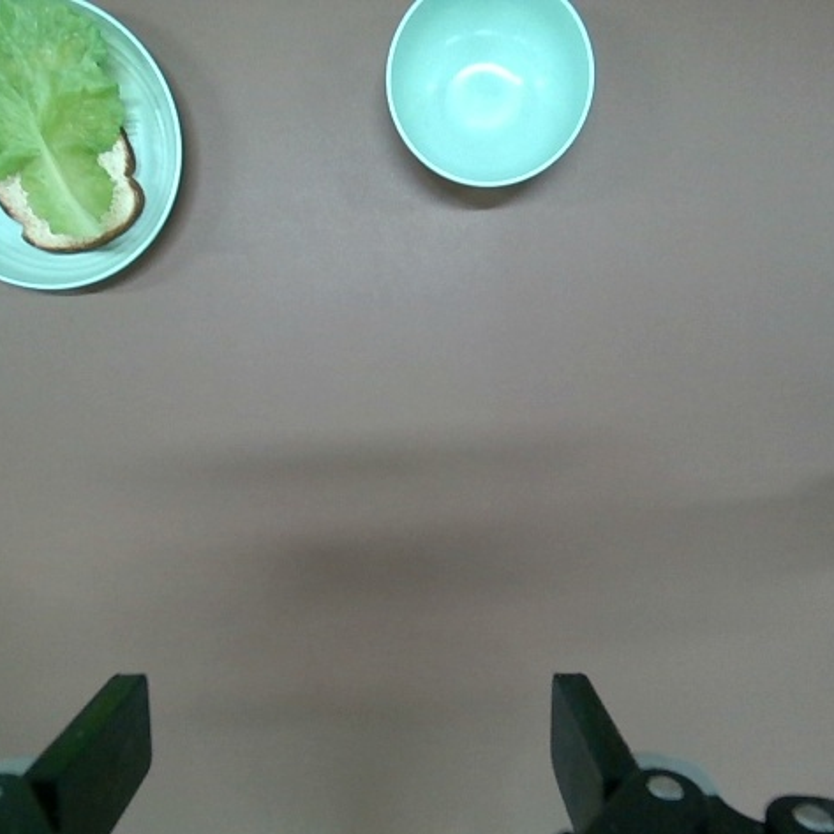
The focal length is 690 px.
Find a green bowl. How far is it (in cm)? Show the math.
Location: (491, 89)
Edge pixels: (387, 94), (593, 94)
Apparent size = 593 − 387 = 206 px
True size ≈ 13.5 cm
Depth = focal length × true size / apparent size = 690 × 13.5 / 206 = 45.2 cm
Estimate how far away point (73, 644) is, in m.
0.568
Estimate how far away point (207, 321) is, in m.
0.520
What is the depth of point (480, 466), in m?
0.541
